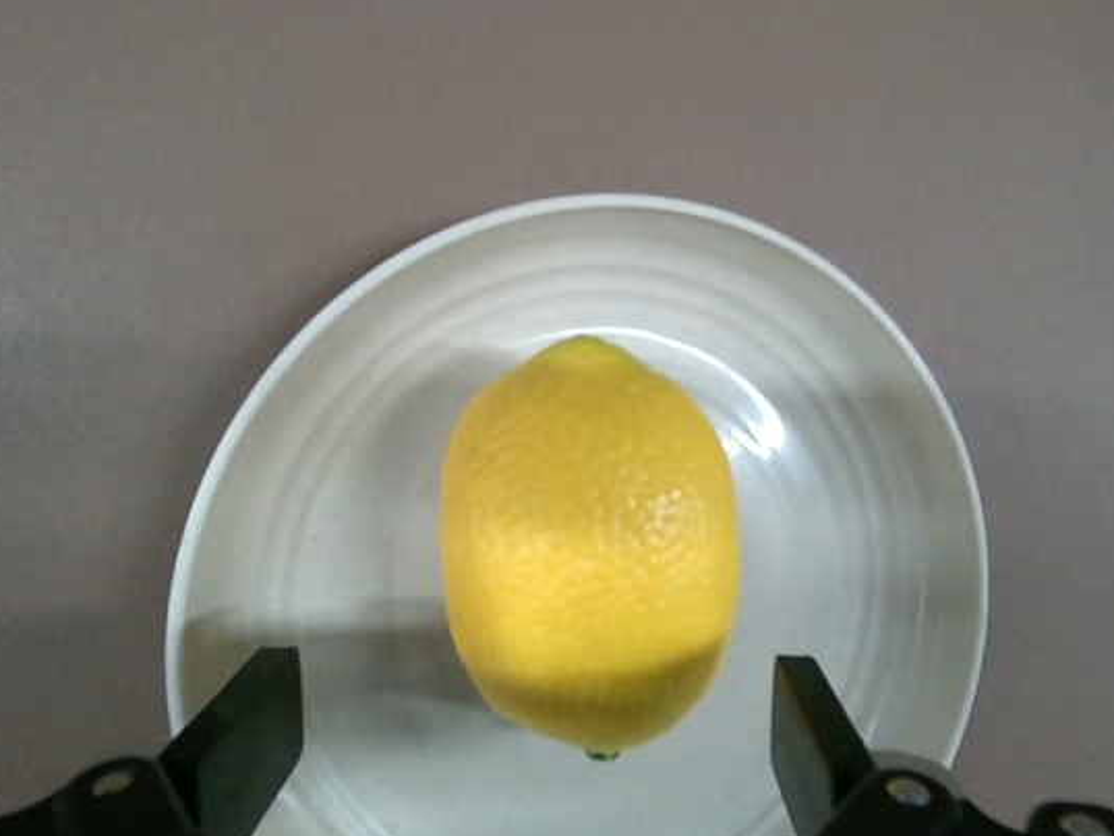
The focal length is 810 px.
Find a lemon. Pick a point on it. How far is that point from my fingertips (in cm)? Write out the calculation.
Where the fingertips would meet: pixel (537, 692), depth ≈ 16.4 cm
Lemon: pixel (589, 514), depth ≈ 13.9 cm
Ahead = object depth − fingertip depth = 13.9 − 16.4 = -2.5 cm
Right of the fingertips ≈ 1.0 cm
Down from the fingertips ≈ -4.1 cm
Total distance = √(ahead² + right² + down²) = √((-2.5)² + 1.0² + (-4.1)²) = 4.9 cm
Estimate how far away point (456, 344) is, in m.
0.19
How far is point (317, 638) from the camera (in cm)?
18.3
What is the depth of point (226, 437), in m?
0.16
